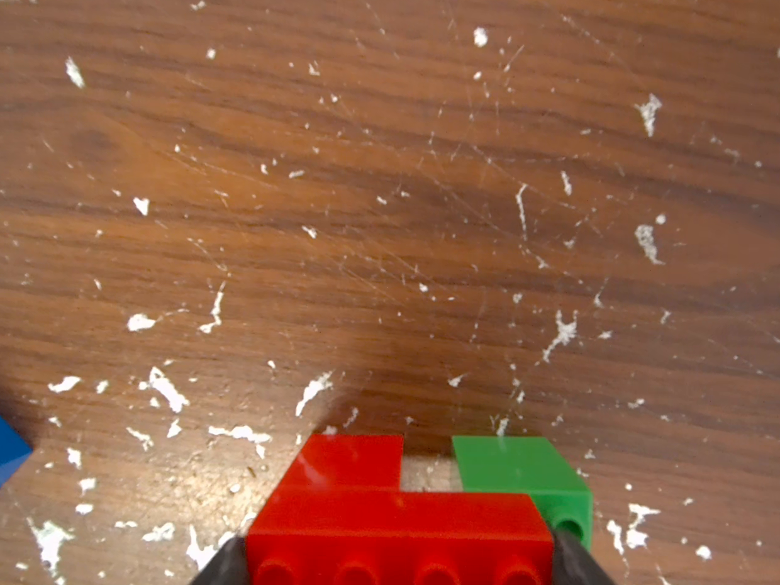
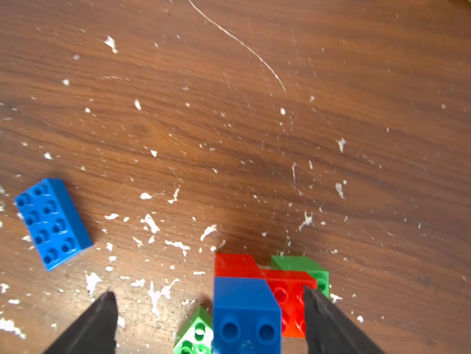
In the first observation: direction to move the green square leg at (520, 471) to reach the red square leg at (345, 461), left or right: left
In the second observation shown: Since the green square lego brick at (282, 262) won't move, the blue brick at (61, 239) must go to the right in the image to meet it.
